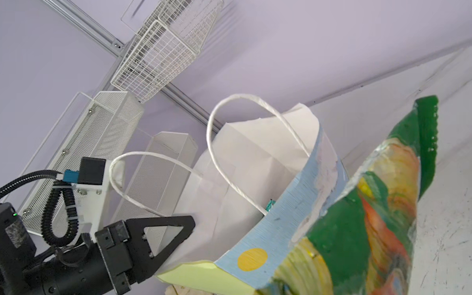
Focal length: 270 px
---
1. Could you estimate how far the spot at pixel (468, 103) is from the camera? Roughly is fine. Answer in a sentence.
The depth of the spot at pixel (468, 103) is 40 cm.
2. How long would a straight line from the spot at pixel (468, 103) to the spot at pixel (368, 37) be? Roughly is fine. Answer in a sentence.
As the crow flies, the spot at pixel (468, 103) to the spot at pixel (368, 37) is 22 cm.
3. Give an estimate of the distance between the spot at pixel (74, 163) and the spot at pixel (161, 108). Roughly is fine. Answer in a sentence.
The distance of the spot at pixel (74, 163) from the spot at pixel (161, 108) is about 29 cm.
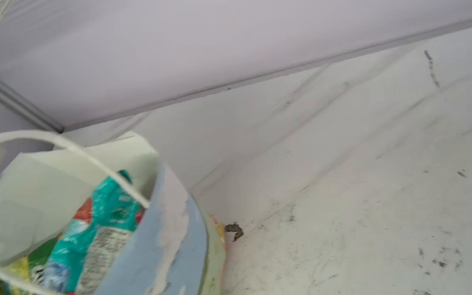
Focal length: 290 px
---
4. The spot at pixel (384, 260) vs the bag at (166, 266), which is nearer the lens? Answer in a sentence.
From the camera's viewpoint, the closer of the spot at pixel (384, 260) and the bag at (166, 266) is the bag at (166, 266).
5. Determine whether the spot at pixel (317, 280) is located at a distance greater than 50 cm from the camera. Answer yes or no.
no
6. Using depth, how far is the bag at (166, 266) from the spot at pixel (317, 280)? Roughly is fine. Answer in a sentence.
The Euclidean distance from the bag at (166, 266) to the spot at pixel (317, 280) measures 22 cm.
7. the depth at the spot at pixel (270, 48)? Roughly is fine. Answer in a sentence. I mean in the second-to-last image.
The range from the camera to the spot at pixel (270, 48) is 65 cm.
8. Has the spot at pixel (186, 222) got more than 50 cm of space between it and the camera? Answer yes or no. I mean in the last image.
no
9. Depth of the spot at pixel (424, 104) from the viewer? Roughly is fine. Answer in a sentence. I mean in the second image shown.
The spot at pixel (424, 104) is at a depth of 43 cm.
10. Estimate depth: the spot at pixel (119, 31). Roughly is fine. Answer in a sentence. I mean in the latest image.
From the lens, the spot at pixel (119, 31) is about 54 cm away.
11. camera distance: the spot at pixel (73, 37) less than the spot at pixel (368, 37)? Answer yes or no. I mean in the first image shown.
no
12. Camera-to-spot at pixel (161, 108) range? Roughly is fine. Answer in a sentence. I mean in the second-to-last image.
The spot at pixel (161, 108) appears at a camera distance of 87 cm.
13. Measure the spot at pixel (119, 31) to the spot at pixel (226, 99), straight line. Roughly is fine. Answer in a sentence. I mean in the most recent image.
The distance of the spot at pixel (119, 31) from the spot at pixel (226, 99) is about 23 cm.
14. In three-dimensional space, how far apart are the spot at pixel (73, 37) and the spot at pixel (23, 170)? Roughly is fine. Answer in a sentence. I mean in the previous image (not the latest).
The distance of the spot at pixel (73, 37) from the spot at pixel (23, 170) is about 34 cm.
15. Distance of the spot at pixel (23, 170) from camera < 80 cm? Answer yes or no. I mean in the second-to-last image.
yes
